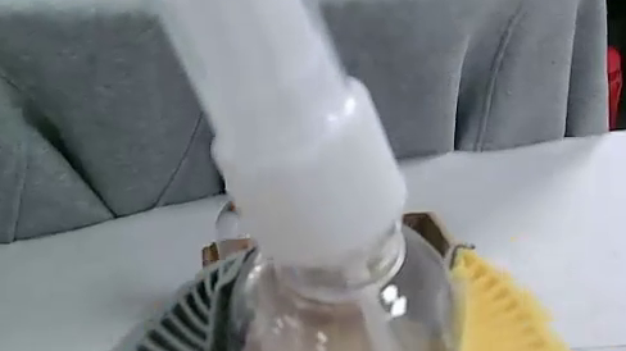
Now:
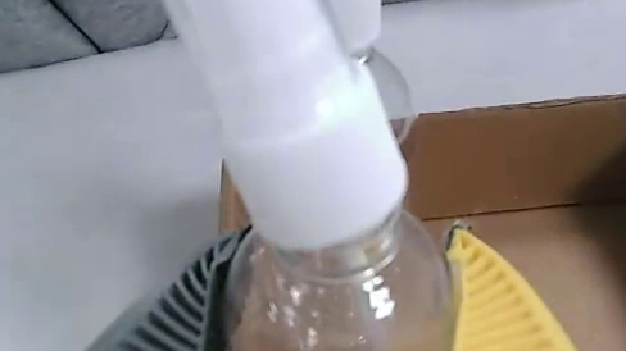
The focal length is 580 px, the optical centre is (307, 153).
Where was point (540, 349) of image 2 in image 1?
on the gripper
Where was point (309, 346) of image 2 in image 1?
moved
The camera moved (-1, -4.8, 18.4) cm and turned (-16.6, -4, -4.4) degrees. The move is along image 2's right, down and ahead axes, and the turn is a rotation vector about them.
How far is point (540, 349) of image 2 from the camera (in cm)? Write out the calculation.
Same point in image 1: it moves with the camera, so can't triangulate
Depth by eye: about 8.5 cm
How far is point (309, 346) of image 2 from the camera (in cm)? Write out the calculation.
Same point in image 1: it moved, so can't triangulate
Depth by eye: about 8.8 cm
